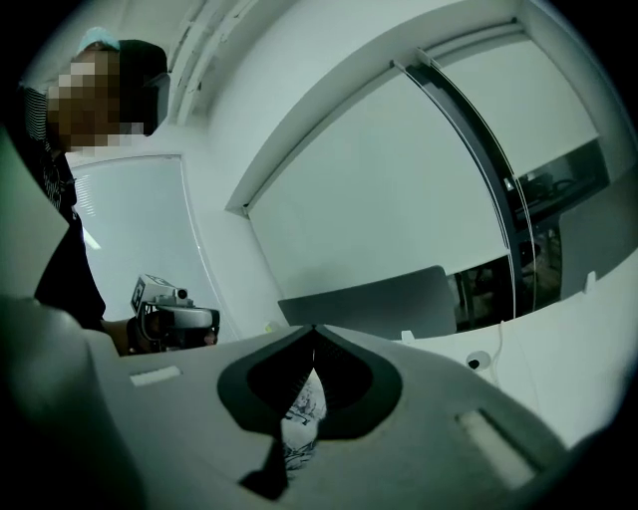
The spot at <292, 149> is how far from the camera? Use cm. 73.0cm
Depth of the spot at <214, 139> from the viewer? Use cm. 94.7cm
The spot at <239, 165> — depth? Use cm. 78.1cm
